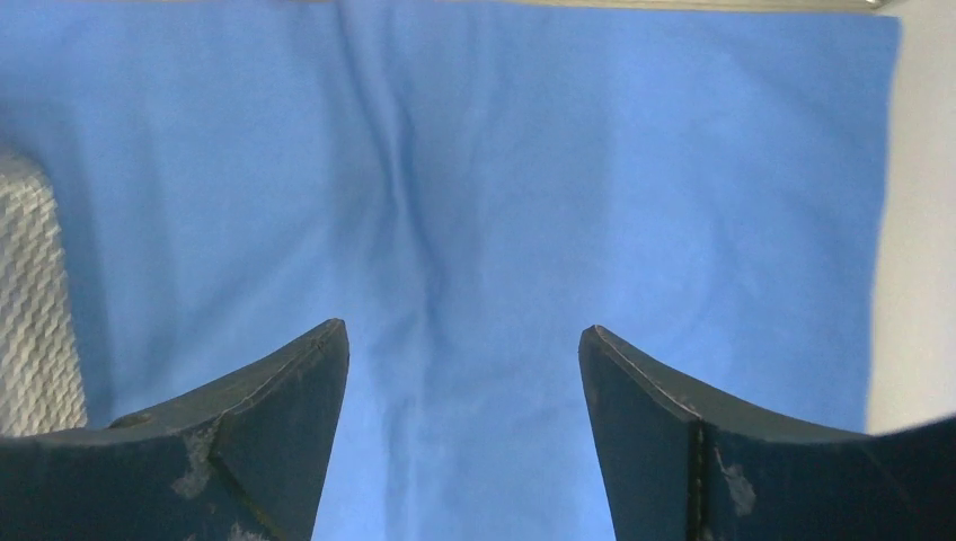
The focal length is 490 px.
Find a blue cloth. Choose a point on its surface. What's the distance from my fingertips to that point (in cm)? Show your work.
Where the fingertips would meet: pixel (462, 335), depth ~ 14.9 cm
Blue cloth: pixel (479, 177), depth ~ 23.7 cm
Forward = object depth - fingertip depth = 23.7 - 14.9 = 8.8 cm
Right of the fingertips ~ 0.7 cm
Down from the fingertips ~ -6.6 cm
Total distance = sqrt(forward**2 + right**2 + down**2) = sqrt(8.8**2 + 0.7**2 + (-6.6)**2) = 11.0 cm
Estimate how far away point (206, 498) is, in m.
0.07
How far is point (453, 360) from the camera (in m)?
0.25
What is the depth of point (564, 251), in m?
0.25
